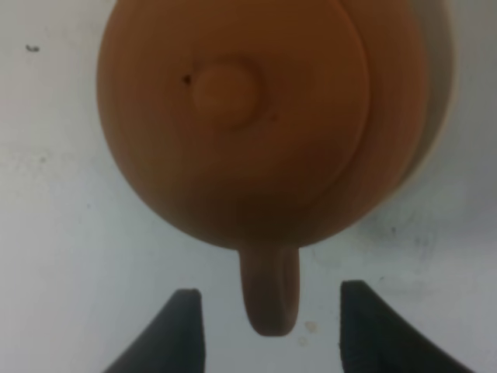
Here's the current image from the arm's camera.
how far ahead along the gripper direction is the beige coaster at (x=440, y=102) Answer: 2.1 inches
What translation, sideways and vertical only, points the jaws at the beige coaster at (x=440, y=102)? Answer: 2.4 inches right and 1.6 inches up
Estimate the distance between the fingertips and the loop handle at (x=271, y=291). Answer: 0.3 inches
